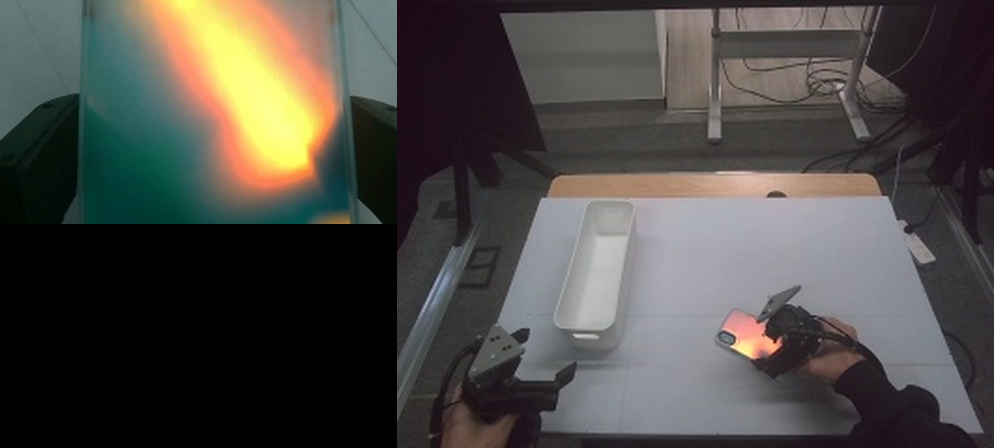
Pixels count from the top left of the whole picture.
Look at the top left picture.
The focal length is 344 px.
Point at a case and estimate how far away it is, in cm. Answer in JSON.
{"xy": [213, 107], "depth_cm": 8.2}
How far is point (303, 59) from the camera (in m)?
0.084
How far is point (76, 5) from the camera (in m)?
0.111
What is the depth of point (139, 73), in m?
0.085
